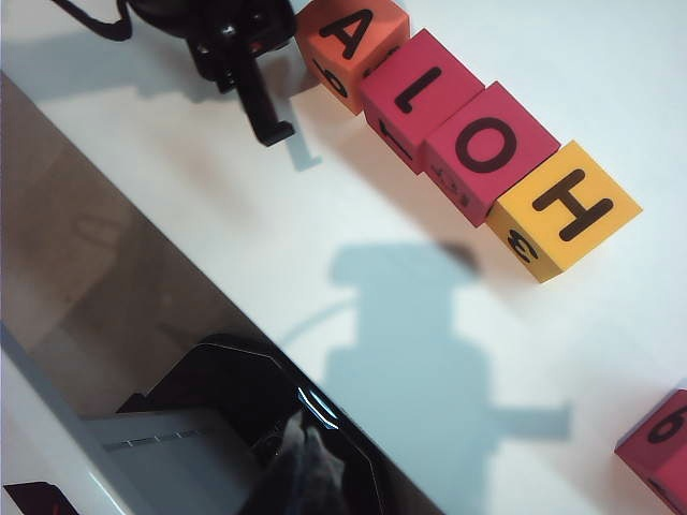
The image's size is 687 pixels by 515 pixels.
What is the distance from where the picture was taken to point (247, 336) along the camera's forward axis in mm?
1068

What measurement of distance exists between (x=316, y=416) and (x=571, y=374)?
684 millimetres

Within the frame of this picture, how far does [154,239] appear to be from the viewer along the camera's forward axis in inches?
44.60

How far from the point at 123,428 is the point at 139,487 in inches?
4.09

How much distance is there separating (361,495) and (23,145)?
1152mm

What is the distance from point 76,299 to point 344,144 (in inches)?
41.28

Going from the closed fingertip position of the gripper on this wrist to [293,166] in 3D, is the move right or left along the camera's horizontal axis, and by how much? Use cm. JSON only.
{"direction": "left", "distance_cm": 2.9}

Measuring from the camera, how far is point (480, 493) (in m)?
0.277

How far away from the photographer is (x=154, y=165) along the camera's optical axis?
34.2 centimetres

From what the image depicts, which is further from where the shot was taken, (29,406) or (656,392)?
(29,406)

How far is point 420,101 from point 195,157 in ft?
0.532

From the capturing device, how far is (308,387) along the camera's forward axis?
90.5 centimetres

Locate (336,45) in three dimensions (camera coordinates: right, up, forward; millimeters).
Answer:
(-8, 121, 281)

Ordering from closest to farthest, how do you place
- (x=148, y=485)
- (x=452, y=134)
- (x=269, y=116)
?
(x=269, y=116)
(x=452, y=134)
(x=148, y=485)

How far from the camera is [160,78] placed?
35.3 centimetres

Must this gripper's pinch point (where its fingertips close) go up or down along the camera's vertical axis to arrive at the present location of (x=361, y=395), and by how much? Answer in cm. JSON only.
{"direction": "down", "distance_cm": 4.7}

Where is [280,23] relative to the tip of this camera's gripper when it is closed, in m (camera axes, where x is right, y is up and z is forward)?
(-0.024, 0.149, 0.140)

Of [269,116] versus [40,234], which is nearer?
[269,116]

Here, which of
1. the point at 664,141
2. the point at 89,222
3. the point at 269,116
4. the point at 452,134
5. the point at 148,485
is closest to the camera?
the point at 269,116

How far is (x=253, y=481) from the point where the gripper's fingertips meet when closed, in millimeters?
770

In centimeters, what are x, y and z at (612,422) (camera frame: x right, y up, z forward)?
(14.6, -9.3, 27.4)

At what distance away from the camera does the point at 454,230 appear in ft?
0.997

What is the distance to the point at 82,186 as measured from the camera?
1.185 meters

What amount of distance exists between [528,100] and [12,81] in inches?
14.91

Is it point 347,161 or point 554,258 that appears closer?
point 554,258

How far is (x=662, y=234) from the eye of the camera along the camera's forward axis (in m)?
0.286

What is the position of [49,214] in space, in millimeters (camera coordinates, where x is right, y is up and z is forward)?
(-725, 101, 1186)
